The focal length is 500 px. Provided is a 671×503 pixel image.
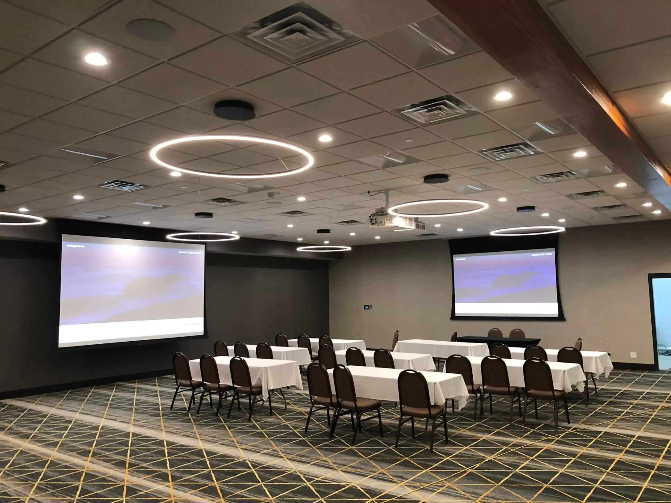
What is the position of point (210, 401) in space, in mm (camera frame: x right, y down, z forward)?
(-2318, 2777, 9273)

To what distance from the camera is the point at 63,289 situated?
36.2ft

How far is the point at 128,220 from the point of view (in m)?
11.5

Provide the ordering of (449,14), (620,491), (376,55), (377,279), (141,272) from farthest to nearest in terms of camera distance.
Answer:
(377,279) > (141,272) > (620,491) > (376,55) > (449,14)

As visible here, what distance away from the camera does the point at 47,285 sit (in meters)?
11.6

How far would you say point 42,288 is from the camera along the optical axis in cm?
1148

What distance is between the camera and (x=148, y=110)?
4.71 metres

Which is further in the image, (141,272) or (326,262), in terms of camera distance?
(326,262)

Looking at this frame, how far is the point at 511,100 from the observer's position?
4586 millimetres

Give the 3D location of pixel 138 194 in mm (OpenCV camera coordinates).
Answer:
(-3349, -977, 8539)

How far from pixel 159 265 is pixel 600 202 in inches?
406

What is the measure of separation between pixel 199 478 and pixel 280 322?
39.1 feet

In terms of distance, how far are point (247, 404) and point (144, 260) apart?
17.3ft

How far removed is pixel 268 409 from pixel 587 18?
7.61m

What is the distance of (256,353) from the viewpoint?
11.0 m

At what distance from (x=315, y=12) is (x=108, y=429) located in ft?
22.8

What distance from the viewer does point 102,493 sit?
197 inches

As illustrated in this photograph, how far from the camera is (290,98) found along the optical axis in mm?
4445

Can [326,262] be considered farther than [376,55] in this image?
Yes

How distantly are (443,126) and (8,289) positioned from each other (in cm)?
1027

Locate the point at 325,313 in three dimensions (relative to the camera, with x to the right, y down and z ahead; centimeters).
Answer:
(-39, 237, 1911)

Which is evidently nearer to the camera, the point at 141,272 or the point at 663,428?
the point at 663,428

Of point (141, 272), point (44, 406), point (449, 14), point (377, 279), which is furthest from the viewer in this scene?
point (377, 279)
